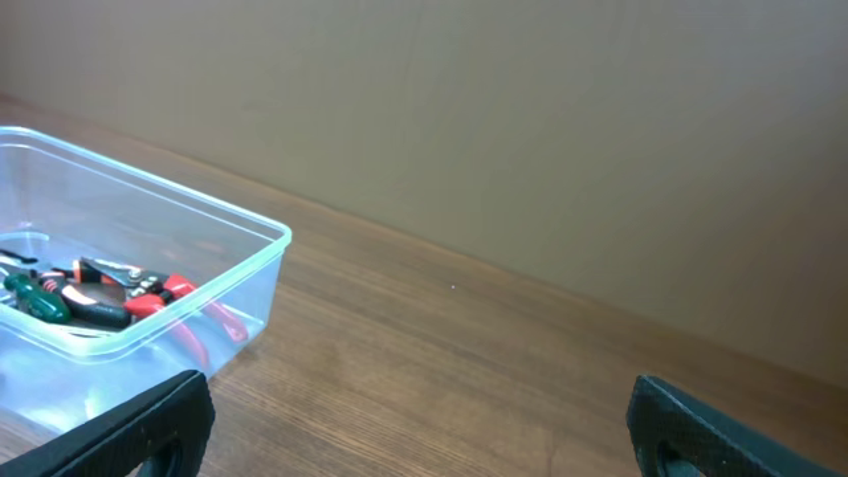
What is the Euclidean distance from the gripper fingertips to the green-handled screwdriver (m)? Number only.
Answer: 0.365
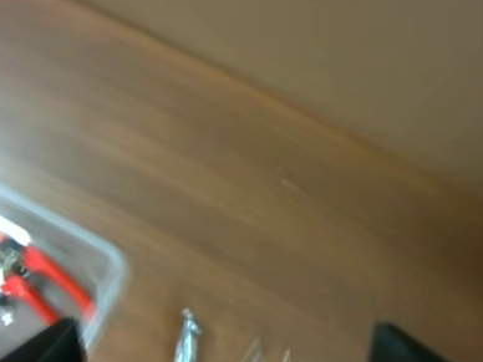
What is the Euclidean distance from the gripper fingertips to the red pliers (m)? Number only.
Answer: 0.373
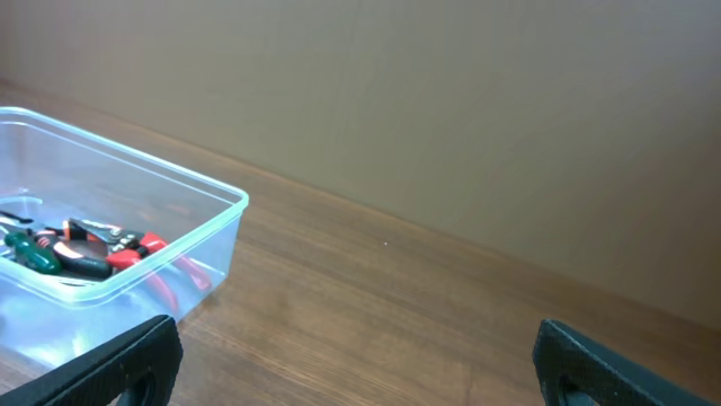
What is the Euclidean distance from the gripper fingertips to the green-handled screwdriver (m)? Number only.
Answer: 0.365
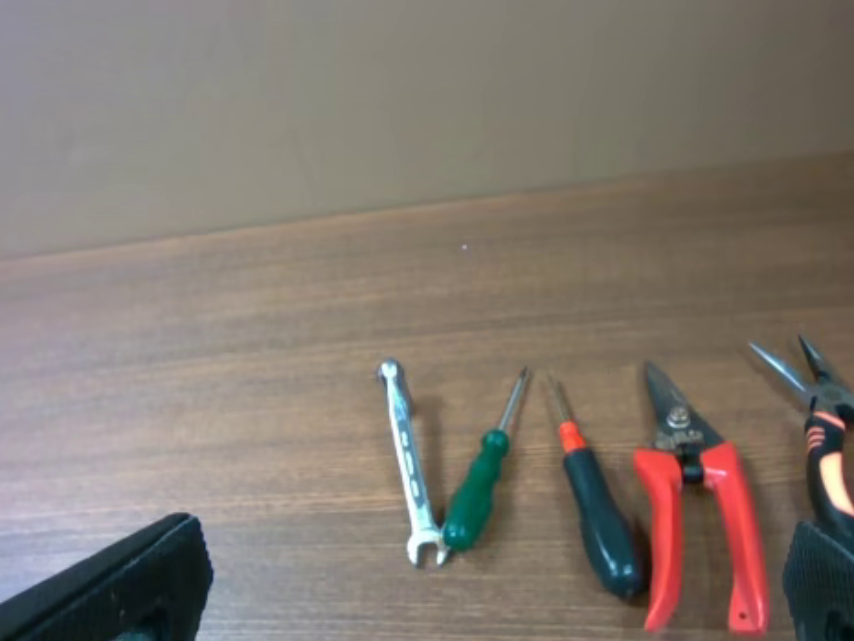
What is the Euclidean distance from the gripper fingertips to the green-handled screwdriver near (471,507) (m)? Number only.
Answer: 0.196
